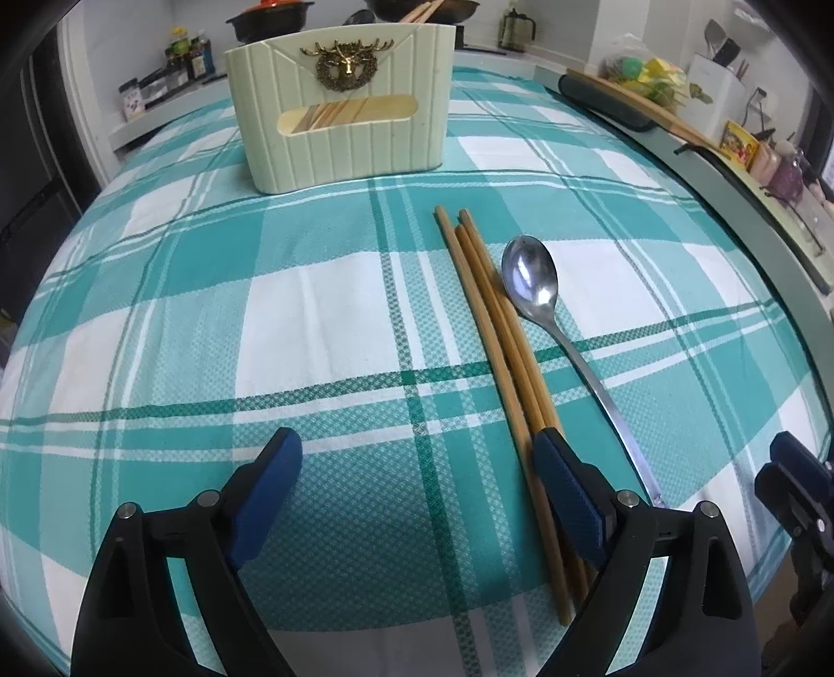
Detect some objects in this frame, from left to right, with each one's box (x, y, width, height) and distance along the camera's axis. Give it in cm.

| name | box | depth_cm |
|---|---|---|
| wooden chopstick | [293, 0, 152, 133] | 17.1 |
| wooden chopstick | [435, 207, 137, 418] | 11.9 |
| wooden chopstick | [459, 209, 131, 399] | 12.7 |
| metal spoon | [501, 235, 166, 272] | 14.5 |

